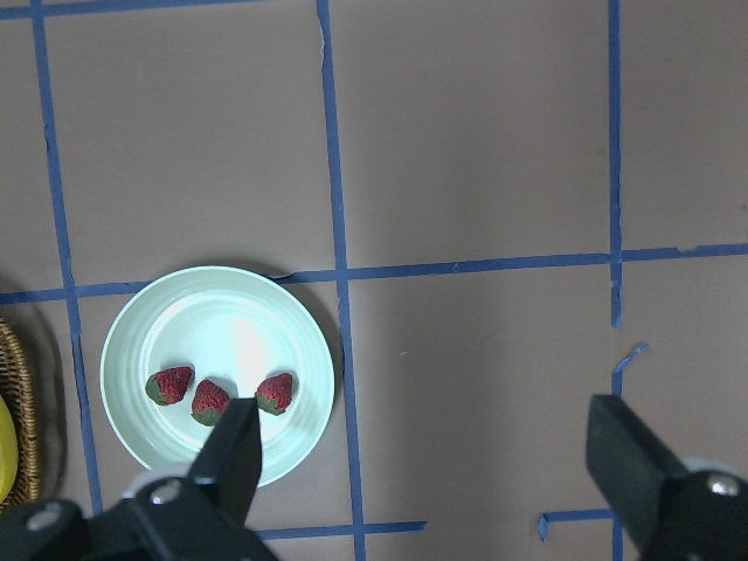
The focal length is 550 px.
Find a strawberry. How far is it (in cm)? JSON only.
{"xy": [167, 385], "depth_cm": 45.2}
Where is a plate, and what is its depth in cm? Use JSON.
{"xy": [227, 321], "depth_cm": 47.3}
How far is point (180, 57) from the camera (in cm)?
45.3
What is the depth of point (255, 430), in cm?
13.8
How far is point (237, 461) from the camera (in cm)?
12.3
